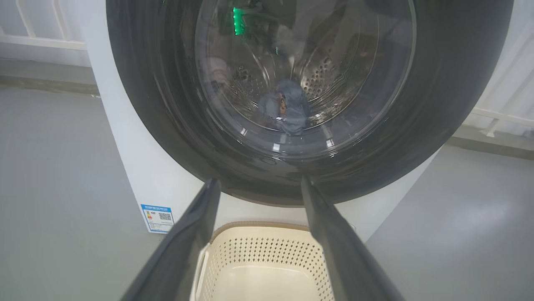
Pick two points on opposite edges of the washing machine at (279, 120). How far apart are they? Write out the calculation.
Real size ≈ 52.4 cm
Endpoints: (109, 120), (463, 120)
Size in pixels = 463 - 109 = 354 px
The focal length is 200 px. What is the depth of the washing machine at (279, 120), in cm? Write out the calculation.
Depth = focal length × real size / size in pixels = 200 × 52.4 / 354 = 29.6 cm
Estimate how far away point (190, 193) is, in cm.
41.2
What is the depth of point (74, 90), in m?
0.871
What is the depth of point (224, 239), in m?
0.424
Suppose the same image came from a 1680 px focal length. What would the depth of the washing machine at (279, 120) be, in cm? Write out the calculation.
Depth = focal length × real size / size in pixels = 1680 × 52.4 / 354 = 248.7 cm
